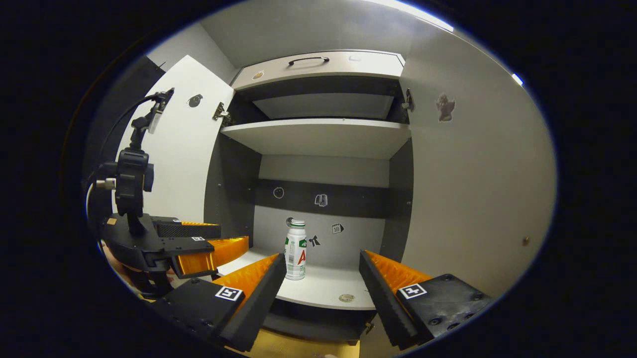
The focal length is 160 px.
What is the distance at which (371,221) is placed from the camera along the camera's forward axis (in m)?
0.49

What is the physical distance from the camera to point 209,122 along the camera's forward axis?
0.30 meters

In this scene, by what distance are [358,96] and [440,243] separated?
45.6 centimetres

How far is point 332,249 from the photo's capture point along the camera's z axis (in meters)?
0.50

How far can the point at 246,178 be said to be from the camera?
1.660 ft

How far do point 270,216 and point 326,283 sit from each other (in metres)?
0.33

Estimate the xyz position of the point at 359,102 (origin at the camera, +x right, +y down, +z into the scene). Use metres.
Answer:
(0.126, -0.288, 0.433)

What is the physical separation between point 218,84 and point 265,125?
0.682 ft

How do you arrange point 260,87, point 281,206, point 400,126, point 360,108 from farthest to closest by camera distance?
point 281,206 > point 360,108 > point 260,87 > point 400,126

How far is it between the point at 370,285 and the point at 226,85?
54.8cm

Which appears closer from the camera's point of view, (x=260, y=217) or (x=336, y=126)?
(x=336, y=126)

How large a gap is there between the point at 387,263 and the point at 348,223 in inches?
15.79

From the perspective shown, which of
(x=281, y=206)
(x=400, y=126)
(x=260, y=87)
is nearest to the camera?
(x=400, y=126)

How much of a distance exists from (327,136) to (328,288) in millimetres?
449

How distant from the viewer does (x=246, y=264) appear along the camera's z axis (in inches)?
15.76

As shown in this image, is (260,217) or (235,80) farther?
(260,217)

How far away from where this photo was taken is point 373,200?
1.615 feet

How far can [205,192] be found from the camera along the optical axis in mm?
329

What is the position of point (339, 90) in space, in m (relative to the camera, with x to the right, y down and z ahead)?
(0.053, -0.290, 0.368)

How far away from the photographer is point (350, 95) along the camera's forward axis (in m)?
0.40

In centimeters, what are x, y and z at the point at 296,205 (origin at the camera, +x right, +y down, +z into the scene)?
(-7.9, 8.8, 53.5)

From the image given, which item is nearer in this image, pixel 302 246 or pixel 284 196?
pixel 302 246

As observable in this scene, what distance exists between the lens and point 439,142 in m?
0.16
